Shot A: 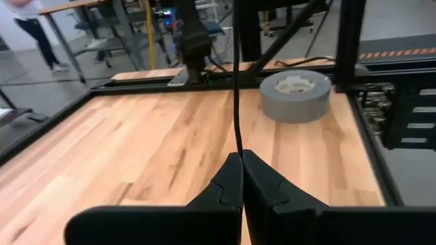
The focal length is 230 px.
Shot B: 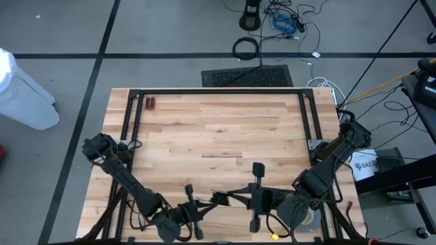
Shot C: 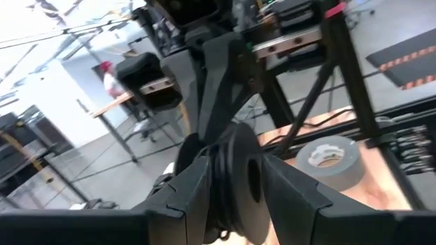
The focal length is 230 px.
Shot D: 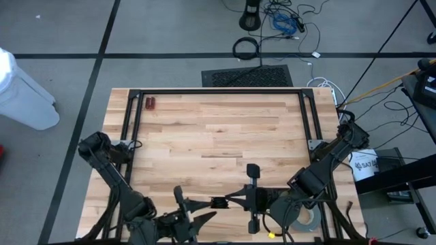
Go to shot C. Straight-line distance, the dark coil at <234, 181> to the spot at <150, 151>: 3810 millimeters.
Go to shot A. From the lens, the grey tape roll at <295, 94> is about 433 millimeters away.
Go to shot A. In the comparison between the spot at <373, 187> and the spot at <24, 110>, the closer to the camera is the spot at <373, 187>.
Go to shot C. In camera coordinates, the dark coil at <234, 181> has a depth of 112 millimeters.
